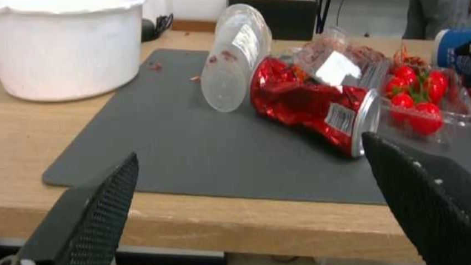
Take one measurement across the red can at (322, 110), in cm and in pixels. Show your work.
Physical size ≈ 13.9 cm
Edge pixels: (250, 88), (377, 127)
Apparent size = sqrt((377 - 250)^2 + (127 - 88)^2) = 133 px
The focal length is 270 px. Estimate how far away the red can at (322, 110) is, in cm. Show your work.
Depth = focal length * physical size / apparent size = 270 * 13.9 / 133 = 28.2 cm
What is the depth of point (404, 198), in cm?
9.1
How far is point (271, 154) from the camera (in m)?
0.272
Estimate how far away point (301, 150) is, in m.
0.279
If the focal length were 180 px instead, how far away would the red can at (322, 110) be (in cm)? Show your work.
Depth = focal length * physical size / apparent size = 180 * 13.9 / 133 = 18.8 cm
